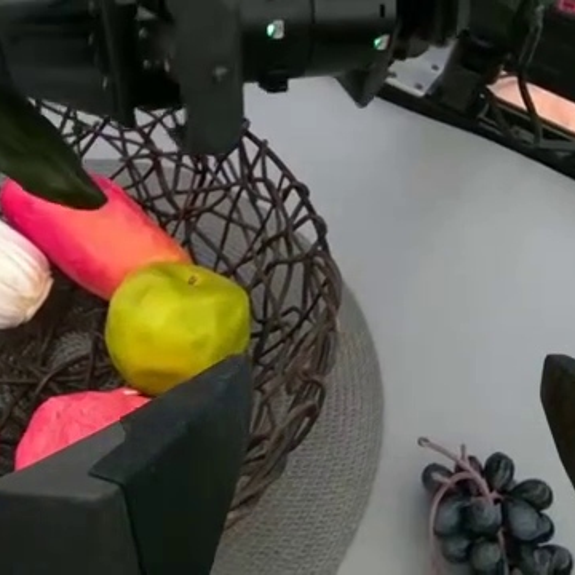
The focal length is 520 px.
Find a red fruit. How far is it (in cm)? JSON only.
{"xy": [106, 240], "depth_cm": 29.8}
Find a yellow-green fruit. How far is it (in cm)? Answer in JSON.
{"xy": [176, 328], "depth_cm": 25.8}
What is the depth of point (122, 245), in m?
0.301
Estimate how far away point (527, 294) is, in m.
0.431
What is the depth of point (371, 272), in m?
0.410
